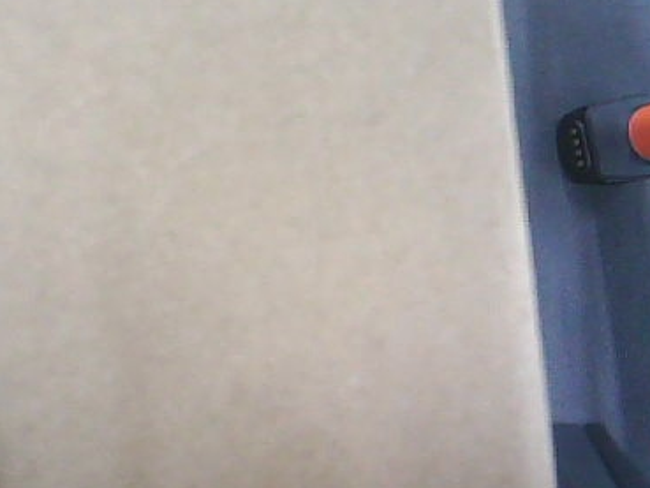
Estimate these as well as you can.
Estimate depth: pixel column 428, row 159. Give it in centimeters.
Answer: 7.3 cm
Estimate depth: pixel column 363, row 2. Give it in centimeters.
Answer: 7.2 cm
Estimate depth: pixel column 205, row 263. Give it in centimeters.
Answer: 7.2 cm
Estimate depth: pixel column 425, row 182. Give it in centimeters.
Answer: 7.3 cm
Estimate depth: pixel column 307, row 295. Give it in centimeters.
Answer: 7.2 cm
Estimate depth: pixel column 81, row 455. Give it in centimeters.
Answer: 7.1 cm
